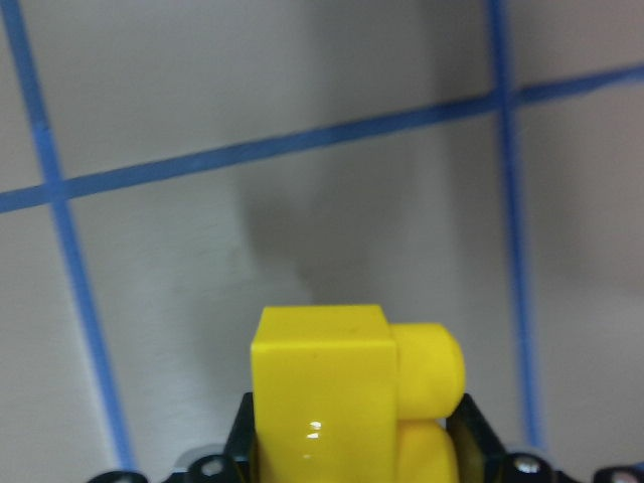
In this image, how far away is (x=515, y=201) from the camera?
0.250 metres

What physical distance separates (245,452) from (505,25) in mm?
220

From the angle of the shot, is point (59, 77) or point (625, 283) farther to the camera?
point (625, 283)

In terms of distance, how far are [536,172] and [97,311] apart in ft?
0.794

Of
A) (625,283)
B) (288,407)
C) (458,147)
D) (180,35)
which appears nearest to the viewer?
(288,407)

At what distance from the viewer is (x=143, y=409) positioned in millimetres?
261

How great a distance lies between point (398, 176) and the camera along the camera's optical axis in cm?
24.2

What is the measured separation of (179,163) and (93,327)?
0.328ft

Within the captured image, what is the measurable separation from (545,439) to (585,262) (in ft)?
0.367

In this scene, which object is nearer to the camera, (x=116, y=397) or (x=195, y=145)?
(x=195, y=145)

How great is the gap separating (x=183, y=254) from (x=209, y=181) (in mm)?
40

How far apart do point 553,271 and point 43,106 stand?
274 millimetres

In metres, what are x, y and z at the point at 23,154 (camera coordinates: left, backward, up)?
(0.147, -0.225, 0.041)

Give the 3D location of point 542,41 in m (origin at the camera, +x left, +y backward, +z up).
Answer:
(-0.105, -0.231, 0.098)

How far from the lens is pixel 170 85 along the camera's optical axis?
0.223m

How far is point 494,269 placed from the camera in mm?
257

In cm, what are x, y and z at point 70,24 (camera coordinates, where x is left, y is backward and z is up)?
(11.8, -21.3, 9.8)

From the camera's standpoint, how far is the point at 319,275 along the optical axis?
25.1 cm

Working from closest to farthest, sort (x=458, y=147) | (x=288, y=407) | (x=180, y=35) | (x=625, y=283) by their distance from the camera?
(x=288, y=407) < (x=180, y=35) < (x=458, y=147) < (x=625, y=283)

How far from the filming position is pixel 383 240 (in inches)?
9.81

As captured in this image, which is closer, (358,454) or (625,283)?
(358,454)

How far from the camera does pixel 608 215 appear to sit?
25.5 centimetres

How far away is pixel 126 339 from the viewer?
0.825ft
